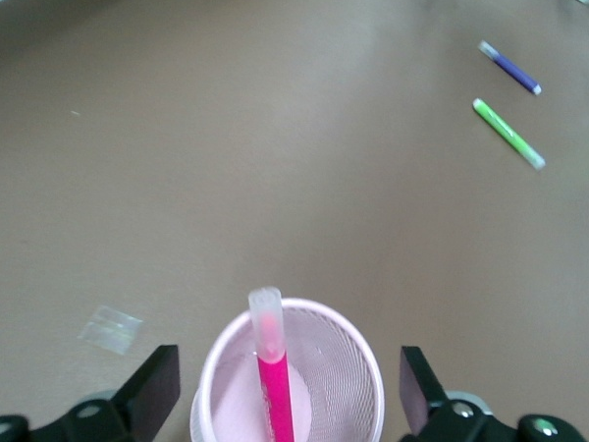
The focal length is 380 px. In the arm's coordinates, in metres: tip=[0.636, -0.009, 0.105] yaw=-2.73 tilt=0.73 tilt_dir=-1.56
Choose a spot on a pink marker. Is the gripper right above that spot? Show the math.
Pink marker: at (272, 363)
Going straight down, the gripper lands at: (269, 372)
Error right in the image ≈ 0.000 m
Error up in the image ≈ 0.003 m
Image right, in the arm's axes = (cos(yaw), sin(yaw)) = (cos(-2.73), sin(-2.73)) = (-0.916, -0.400)
Image up, in the arm's axes = (-sin(yaw), cos(yaw)) = (0.400, -0.916)
Move = error right × image right + error up × image up = 0.000 × (-0.916, -0.400) + 0.003 × (0.400, -0.916) = (0.001, -0.003) m
Goal = tip + move = (0.636, -0.009) + (0.001, -0.003) = (0.637, -0.012) m
Length of the move = √(0.001² + (-0.003)²) = 0.003 m
Lined up (within 0.02 m)? 0.003 < 0.02, so yes
